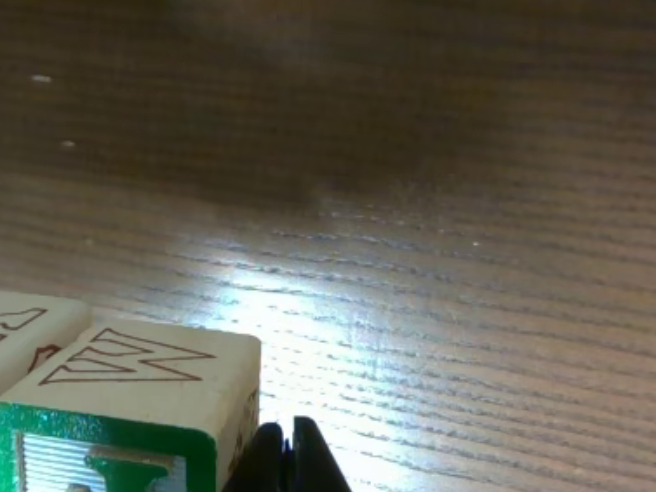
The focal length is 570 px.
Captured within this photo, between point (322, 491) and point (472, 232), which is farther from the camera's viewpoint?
point (472, 232)

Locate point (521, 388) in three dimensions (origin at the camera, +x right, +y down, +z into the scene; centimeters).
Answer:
(4.8, 3.6, 14.5)

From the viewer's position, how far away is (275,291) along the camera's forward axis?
146 mm

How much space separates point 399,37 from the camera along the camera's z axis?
0.131 m

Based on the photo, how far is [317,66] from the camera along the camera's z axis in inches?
5.28

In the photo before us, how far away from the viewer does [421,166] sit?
0.448 feet

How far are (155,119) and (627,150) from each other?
0.361ft

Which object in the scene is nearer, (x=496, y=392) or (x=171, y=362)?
(x=171, y=362)

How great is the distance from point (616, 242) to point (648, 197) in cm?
1.2

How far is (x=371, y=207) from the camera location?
0.139 m

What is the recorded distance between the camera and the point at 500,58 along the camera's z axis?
0.131 metres

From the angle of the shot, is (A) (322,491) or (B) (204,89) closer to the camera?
(A) (322,491)

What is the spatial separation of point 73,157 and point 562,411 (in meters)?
0.141

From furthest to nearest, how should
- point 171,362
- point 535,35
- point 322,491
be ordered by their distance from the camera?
1. point 535,35
2. point 171,362
3. point 322,491

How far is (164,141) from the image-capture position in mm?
140

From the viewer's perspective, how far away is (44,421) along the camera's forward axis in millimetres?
76

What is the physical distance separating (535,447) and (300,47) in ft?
0.379

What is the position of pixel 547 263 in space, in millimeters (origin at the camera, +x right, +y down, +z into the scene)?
(51, 4, 139)

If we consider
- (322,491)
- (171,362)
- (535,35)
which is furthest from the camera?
(535,35)

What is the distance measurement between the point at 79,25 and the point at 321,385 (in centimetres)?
11.1

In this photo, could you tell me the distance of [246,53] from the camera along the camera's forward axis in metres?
0.135

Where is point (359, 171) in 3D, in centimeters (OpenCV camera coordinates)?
(0.7, -1.8, 13.8)

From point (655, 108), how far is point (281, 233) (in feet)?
0.288
